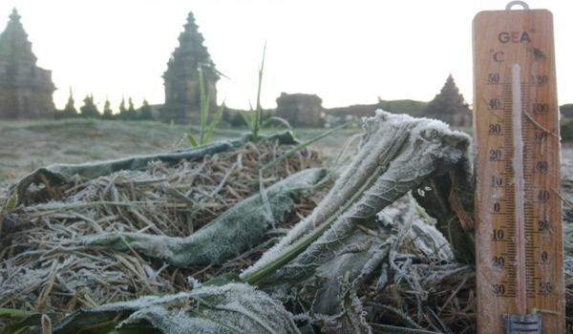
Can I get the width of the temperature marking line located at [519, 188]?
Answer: 0.4 cm
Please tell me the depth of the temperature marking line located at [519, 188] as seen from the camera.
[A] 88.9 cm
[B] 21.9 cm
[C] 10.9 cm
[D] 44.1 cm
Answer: D
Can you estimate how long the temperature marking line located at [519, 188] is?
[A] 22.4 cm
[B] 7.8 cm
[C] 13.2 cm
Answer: C
